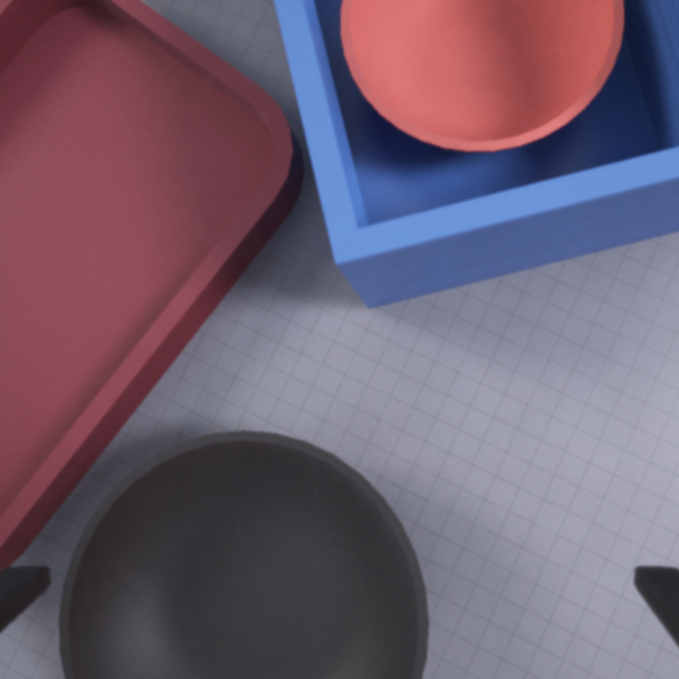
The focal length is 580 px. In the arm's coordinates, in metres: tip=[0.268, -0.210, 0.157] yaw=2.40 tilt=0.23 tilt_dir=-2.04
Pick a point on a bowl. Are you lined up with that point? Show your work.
Bowl: pixel (244, 570)
Where the gripper would land: (379, 507)
Gap right in the image ≈ -0.046 m
Gap up in the image ≈ -0.025 m
Image right, in the arm's axes = (cos(yaw), sin(yaw)) = (cos(2.40), sin(2.40)) = (-0.737, 0.675)
Image up, in the arm's axes = (-sin(yaw), cos(yaw)) = (-0.675, -0.737)
Move = gap right × image right + gap up × image up = -0.046 × (-0.737, 0.675) + (-0.025) × (-0.675, -0.737) = (0.051, -0.013) m
Goal = tip + move = (0.268, -0.210) + (0.051, -0.013) = (0.319, -0.223) m
Distance to move = √(0.051² + (-0.013)²) = 0.053 m
Lined up (within 0.02 m)? 0.053 ≥ 0.02, so no
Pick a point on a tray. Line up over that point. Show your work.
Tray: pixel (84, 242)
Where the gripper would land: (379, 507)
Gap right in the image ≈ -0.108 m
Gap up in the image ≈ 0.087 m
Image right, in the arm's axes = (cos(yaw), sin(yaw)) = (cos(2.40), sin(2.40)) = (-0.737, 0.675)
Image up, in the arm's axes = (-sin(yaw), cos(yaw)) = (-0.675, -0.737)
Move = gap right × image right + gap up × image up = -0.108 × (-0.737, 0.675) + 0.087 × (-0.675, -0.737) = (0.021, -0.137) m
Goal = tip + move = (0.268, -0.210) + (0.021, -0.137) = (0.289, -0.347) m
Distance to move = √(0.021² + (-0.137)²) = 0.139 m
Already lined up (within 0.02 m)? 0.139 ≥ 0.02, so no
